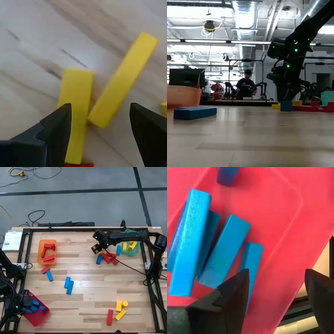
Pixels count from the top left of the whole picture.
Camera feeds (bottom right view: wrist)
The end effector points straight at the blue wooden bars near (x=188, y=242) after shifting 5.9 centimeters to the left and 2.4 centimeters up.
